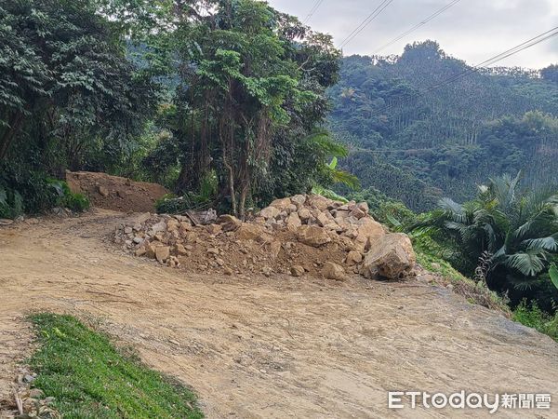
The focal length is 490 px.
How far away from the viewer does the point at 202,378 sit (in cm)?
492

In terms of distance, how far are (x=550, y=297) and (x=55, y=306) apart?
10.9 meters

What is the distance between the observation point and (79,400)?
3148mm

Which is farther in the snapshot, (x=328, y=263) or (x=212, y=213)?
(x=212, y=213)

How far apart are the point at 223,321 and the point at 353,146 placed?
39.3 metres

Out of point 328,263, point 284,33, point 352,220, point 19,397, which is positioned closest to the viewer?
point 19,397

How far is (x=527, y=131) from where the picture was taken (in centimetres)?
4650

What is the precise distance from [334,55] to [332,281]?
843cm

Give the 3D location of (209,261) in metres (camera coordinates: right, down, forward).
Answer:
(-1.34, 1.00, 9.54)

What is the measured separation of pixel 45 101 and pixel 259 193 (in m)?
5.66

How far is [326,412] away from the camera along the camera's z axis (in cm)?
459

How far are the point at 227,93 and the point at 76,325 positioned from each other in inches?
295

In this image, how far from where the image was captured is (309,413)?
4520 mm

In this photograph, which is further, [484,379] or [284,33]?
[284,33]

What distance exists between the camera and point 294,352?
241 inches

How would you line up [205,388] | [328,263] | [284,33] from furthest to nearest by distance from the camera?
[284,33] > [328,263] > [205,388]

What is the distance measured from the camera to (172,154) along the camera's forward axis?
14938 millimetres

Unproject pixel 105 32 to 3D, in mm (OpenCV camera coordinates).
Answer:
(-4343, -4436, 12305)

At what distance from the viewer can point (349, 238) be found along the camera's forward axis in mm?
10703

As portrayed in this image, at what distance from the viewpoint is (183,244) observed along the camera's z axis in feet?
32.6

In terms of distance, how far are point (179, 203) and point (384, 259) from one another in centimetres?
625

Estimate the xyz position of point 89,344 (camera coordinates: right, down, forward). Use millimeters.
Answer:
(-1697, 1205, 4406)

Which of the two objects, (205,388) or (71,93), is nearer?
(205,388)
